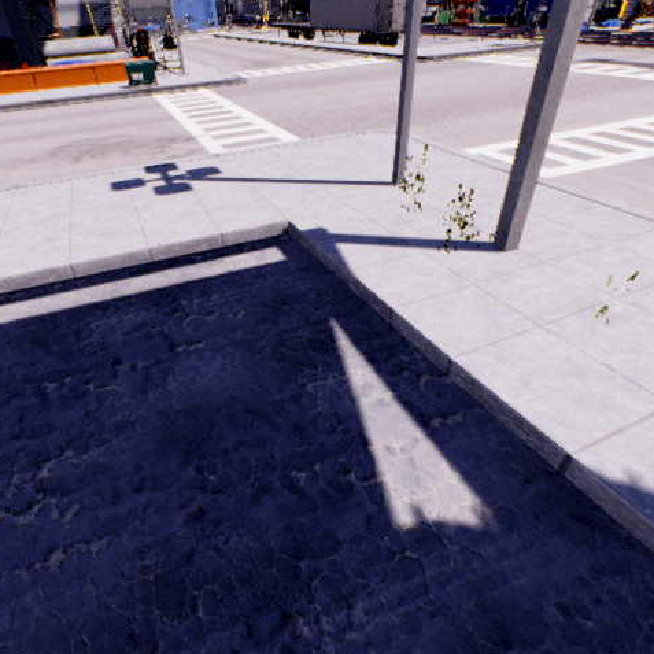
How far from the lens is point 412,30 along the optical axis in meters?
8.06

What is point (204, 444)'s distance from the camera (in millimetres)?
4757

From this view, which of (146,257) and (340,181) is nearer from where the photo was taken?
(146,257)

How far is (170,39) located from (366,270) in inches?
2192

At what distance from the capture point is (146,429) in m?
4.89

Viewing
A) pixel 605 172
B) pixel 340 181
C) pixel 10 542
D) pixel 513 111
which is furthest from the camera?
pixel 513 111

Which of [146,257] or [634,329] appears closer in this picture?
[634,329]

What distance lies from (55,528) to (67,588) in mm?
650

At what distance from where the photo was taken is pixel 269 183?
991cm

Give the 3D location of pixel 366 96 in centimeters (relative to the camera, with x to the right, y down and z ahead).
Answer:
(160, -988, 2017)

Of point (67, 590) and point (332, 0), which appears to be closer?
point (67, 590)

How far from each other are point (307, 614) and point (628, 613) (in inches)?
103

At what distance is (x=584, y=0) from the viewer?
5.29 m

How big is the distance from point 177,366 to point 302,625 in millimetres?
3534

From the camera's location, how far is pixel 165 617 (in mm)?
3366

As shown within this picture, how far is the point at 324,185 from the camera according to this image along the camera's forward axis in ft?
31.6

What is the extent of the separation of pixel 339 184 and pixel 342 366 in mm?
5228

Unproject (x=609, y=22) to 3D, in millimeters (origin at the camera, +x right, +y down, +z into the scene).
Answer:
(23765, -25677, 42042)

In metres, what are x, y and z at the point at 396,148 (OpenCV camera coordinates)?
(1.33, -3.48, 9.18)

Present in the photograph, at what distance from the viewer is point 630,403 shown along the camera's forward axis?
424 centimetres

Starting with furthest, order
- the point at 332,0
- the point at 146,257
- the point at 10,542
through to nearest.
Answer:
the point at 332,0 → the point at 146,257 → the point at 10,542

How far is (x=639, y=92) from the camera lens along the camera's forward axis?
719 inches

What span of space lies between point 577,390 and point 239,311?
14.8 feet
